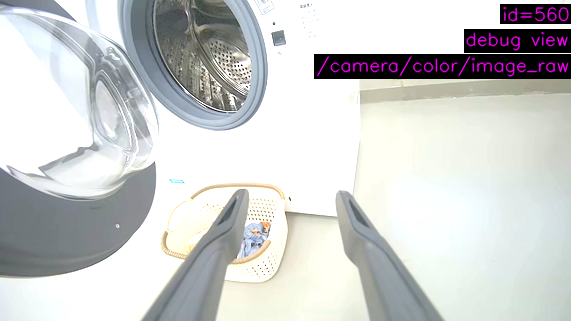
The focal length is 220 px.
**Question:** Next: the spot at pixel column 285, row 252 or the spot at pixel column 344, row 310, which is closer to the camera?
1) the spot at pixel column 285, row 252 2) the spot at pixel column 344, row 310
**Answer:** 2

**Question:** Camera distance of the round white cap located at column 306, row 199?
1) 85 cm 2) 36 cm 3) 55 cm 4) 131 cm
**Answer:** 3

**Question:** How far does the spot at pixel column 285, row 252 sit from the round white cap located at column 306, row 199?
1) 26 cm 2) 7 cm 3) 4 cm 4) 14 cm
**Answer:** 4

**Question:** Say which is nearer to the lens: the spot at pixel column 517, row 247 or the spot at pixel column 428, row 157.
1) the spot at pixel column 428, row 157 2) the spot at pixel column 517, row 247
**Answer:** 2

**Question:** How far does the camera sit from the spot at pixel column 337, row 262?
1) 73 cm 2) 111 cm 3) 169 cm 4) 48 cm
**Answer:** 4

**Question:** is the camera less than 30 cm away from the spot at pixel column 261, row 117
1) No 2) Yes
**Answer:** 1

